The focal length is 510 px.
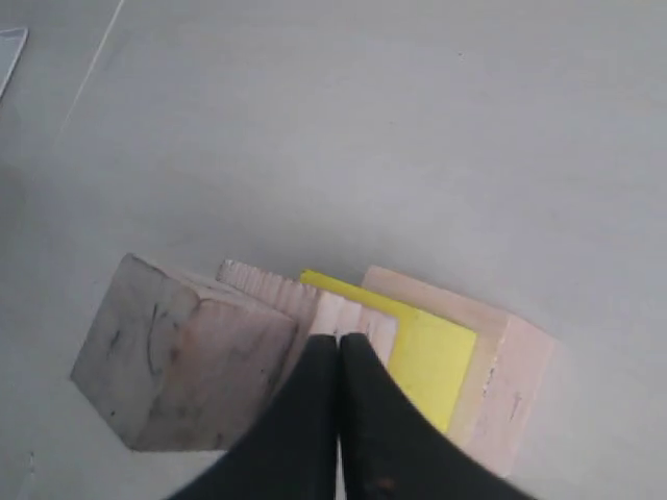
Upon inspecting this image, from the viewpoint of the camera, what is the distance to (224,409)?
13.9 cm

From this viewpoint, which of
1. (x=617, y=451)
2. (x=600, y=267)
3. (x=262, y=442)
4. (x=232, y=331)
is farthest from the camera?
(x=600, y=267)

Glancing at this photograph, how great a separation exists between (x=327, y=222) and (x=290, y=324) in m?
0.262

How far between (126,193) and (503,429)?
0.492 metres

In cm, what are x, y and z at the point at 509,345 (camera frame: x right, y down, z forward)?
(8.1, 5.2, 23.5)

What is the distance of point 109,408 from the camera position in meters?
0.132

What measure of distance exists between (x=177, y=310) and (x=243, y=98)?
16.97 inches

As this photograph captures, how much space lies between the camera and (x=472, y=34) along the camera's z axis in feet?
1.277

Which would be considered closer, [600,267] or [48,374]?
[600,267]

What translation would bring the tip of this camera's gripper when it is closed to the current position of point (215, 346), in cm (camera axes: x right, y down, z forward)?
(-3.2, -0.4, 1.2)

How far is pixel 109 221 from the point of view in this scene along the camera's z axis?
1.976 feet

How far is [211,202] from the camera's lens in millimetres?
506

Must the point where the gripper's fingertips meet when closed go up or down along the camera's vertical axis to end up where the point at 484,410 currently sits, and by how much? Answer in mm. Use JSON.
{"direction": "down", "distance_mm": 46}

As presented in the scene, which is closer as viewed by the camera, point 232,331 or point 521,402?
point 232,331

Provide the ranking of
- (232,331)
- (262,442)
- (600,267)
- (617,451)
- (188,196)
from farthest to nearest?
(188,196), (600,267), (617,451), (232,331), (262,442)

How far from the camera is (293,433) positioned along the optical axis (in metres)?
0.077

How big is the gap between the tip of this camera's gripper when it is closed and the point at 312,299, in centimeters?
3.7

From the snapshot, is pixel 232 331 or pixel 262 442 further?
pixel 232 331

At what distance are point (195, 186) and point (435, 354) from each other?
0.382m

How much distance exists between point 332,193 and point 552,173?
0.168 metres

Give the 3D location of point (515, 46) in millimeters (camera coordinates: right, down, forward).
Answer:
(130, -130, 366)

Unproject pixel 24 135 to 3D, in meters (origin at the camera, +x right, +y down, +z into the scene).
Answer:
(-0.488, -0.149, 0.824)

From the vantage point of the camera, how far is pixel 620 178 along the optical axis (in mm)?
297

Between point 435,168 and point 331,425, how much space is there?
0.299m

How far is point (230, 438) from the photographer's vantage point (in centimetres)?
14.3

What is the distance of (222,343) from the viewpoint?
134 millimetres

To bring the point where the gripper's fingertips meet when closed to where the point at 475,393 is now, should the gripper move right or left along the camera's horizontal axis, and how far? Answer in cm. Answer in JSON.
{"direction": "right", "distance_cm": 6.1}
